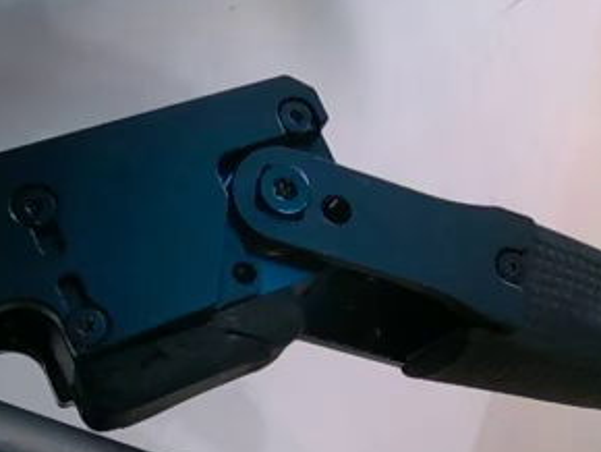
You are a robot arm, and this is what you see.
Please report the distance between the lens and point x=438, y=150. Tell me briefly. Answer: Estimated at 18.3 inches.
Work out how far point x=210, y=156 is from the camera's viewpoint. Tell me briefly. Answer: Roughly 3.5 inches.
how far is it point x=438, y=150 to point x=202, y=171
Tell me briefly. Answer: Somewhere around 15.2 inches.
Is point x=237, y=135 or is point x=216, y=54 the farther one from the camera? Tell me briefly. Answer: Point x=216, y=54, by depth.
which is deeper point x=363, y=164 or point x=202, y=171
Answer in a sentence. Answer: Point x=363, y=164 is the farther one.
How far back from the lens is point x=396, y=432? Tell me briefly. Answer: 17.8 inches, roughly.
